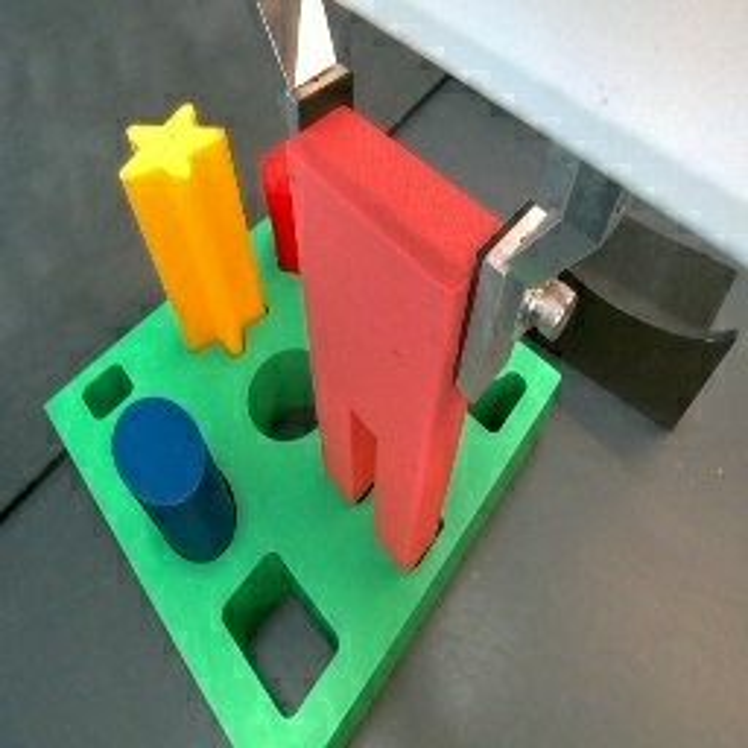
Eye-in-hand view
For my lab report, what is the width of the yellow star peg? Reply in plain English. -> The physical width of the yellow star peg comes out to 5.2 centimeters.
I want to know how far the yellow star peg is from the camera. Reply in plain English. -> The distance between the lens and the yellow star peg is 23.9 centimeters.
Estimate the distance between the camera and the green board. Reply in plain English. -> From where the picture was taken, the green board is about 20.6 centimeters away.
